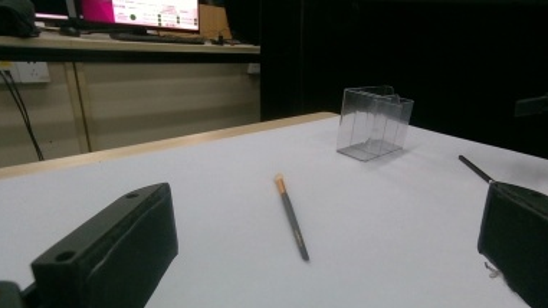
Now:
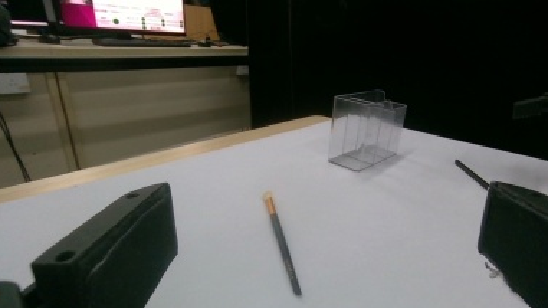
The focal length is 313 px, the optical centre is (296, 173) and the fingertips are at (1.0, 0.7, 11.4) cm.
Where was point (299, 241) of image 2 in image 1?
[308, 217]
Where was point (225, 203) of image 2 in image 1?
[237, 183]
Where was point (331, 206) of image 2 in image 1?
[338, 190]
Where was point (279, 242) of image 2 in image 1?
[289, 217]
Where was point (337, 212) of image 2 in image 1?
[343, 195]
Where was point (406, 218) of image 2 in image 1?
[409, 203]
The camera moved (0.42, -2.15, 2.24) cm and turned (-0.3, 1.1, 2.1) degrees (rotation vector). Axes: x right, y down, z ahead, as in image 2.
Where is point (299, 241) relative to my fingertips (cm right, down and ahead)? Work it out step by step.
Same point in image 1: (308, 217)
Lens distortion: small
With the camera's turn undone = (308, 217) rotated by (0.3, -1.1, -2.1) degrees = (304, 215)
Disparity in y = 215 - 241 = -26 px
Pixels from centre = 215 - 173 = 42 px
Depth = (focal length * move down - pixels from centre * move ahead) / disparity = (313 * (-2.15) - 42 * 2.24) / (-26) = (-672.95 - 94.08) / (-26) = -767.03 / (-26) = 29.5 cm
Right of the camera = (x - centre x) * depth / focal length = (299 - 296) * 29.5 / 313 = 0.3 cm
Down from the camera = (y - centre y) * depth / focal length = (241 - 173) * 29.5 / 313 = 6.4 cm
From the fingertips = (right, down, depth) - fingertips = (0.3, 6.4, 29.5) - (1.0, 0.7, 11.4) = (-0.7, 5.7, 18.1) cm
Between the fingers? no
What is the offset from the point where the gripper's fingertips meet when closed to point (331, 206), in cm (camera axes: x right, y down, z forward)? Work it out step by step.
Same point in image 1: (338, 190)
Lens distortion: small
With the camera's turn undone = (338, 190) rotated by (0.3, -1.1, -2.1) degrees = (332, 187)
Disparity in y = 187 - 206 = -19 px
Pixels from centre = 187 - 173 = 14 px
Depth = (focal length * move down - pixels from centre * move ahead) / disparity = (313 * (-2.15) - 14 * 2.24) / (-19) = (-672.95 - 31.36) / (-19) = -704.31 / (-19) = 37.1 cm
Right of the camera = (x - centre x) * depth / focal length = (331 - 296) * 37.1 / 313 = 4.1 cm
Down from the camera = (y - centre y) * depth / focal length = (206 - 173) * 37.1 / 313 = 3.9 cm
From the fingertips = (right, down, depth) - fingertips = (4.1, 3.9, 37.1) - (1.0, 0.7, 11.4) = (3.1, 3.2, 25.7) cm
Between the fingers? no
